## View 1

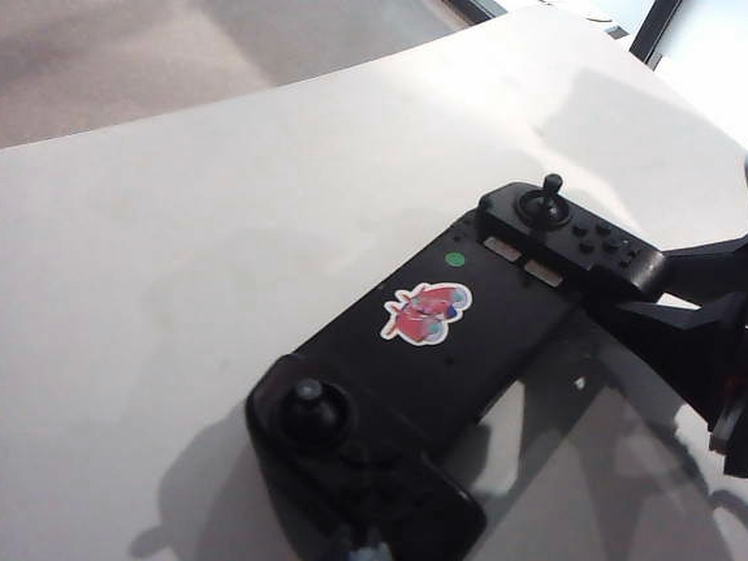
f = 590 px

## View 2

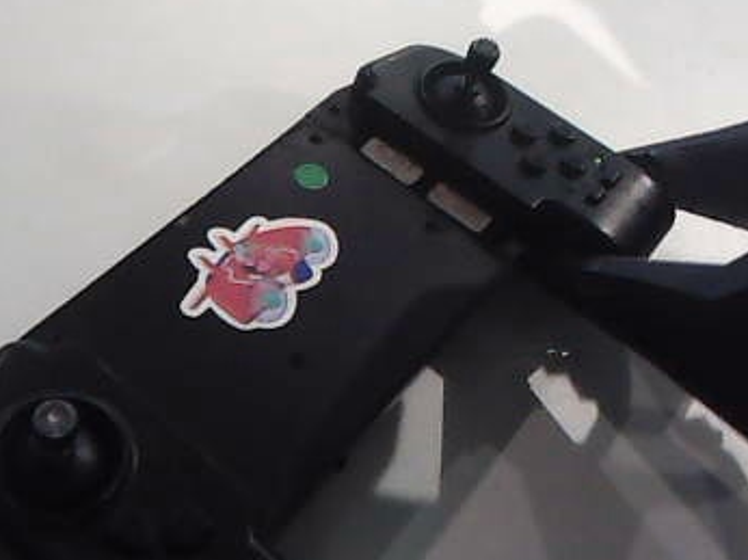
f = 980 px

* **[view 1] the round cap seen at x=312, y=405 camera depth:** 0.22 metres
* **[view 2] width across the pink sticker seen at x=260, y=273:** 0.04 metres
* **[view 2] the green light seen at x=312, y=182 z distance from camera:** 0.29 metres
